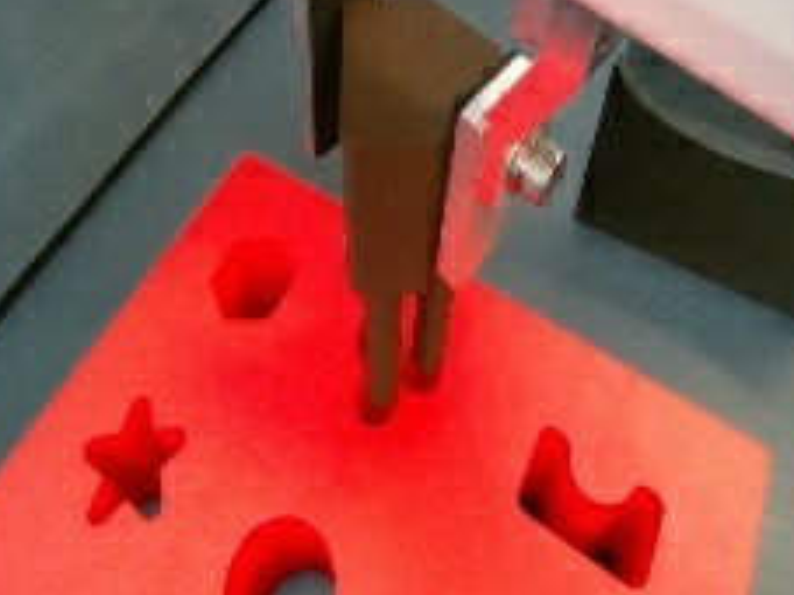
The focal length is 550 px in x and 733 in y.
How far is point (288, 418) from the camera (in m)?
0.197
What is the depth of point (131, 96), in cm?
34.4
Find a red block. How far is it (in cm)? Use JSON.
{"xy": [550, 537], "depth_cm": 17.2}
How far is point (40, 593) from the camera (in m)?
0.176
